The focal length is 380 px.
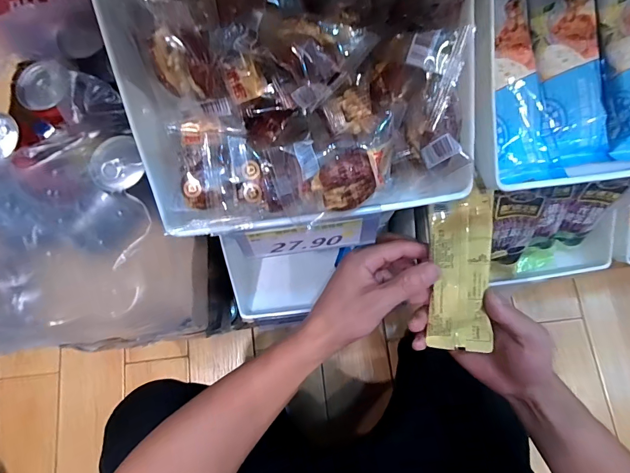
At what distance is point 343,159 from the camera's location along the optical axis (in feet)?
0.734

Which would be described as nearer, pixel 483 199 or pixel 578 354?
pixel 483 199

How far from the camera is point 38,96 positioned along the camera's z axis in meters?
0.363

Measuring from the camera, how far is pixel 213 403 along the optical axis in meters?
0.342

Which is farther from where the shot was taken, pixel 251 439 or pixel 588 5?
pixel 251 439

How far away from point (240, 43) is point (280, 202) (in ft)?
0.320

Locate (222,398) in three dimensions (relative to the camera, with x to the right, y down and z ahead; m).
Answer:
(-0.083, 0.146, 0.343)

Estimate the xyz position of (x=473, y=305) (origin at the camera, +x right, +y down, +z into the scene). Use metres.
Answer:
(0.142, 0.062, 0.340)

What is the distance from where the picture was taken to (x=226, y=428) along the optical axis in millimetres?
341

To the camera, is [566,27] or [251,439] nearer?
[566,27]

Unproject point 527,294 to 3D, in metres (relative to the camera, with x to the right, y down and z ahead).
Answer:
(0.499, 0.136, 0.895)

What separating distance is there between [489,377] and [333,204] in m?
0.263

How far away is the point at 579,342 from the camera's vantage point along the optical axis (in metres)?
0.880

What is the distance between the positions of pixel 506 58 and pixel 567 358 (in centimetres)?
85.5

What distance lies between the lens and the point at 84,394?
34.64 inches

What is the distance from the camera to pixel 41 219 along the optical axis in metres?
0.340

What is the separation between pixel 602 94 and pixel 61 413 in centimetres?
111.1

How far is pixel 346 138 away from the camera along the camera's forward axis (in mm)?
249

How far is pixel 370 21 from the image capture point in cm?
25.5

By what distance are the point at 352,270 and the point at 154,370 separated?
0.705 metres

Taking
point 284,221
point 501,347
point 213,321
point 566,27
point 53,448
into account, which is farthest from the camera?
point 53,448

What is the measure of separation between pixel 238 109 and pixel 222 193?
66 mm

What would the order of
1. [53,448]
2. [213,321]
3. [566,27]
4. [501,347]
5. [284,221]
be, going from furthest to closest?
[53,448], [213,321], [501,347], [566,27], [284,221]
